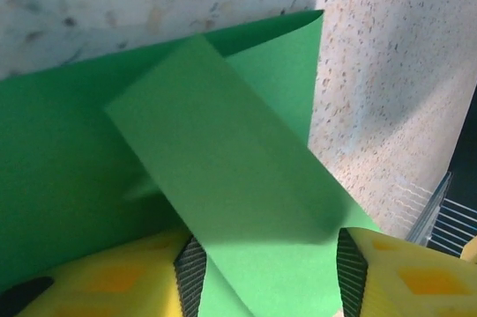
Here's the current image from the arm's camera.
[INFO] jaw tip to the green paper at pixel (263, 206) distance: 17 mm
